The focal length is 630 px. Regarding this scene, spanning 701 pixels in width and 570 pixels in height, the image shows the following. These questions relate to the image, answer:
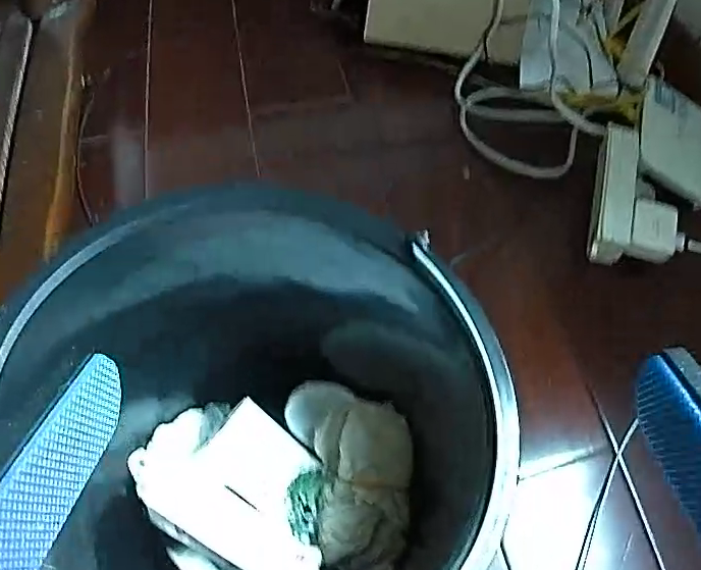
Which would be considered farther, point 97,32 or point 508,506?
point 97,32

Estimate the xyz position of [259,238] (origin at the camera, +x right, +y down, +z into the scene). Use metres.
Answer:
(-0.047, -0.024, 0.323)

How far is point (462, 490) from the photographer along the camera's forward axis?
0.285 meters

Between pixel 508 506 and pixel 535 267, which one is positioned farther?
pixel 535 267

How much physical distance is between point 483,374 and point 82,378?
19.5 centimetres

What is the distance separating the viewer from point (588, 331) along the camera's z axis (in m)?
0.541

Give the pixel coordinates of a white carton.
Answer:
[249,503]

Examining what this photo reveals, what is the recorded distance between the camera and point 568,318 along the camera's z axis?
54.7 cm

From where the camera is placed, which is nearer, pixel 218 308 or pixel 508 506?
pixel 508 506

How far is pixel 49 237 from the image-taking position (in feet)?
1.531

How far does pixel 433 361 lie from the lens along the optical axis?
12.51 inches

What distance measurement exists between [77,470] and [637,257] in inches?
23.17

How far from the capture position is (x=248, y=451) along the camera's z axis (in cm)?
37.1

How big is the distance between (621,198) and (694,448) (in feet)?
1.703

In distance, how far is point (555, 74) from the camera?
672 millimetres

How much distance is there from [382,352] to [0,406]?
21.2 centimetres

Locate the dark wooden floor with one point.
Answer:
(249, 85)

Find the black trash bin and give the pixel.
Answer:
(259, 289)

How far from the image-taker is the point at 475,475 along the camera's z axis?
10.38 inches

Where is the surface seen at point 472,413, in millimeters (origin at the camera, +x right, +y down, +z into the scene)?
(54, 59, 277)
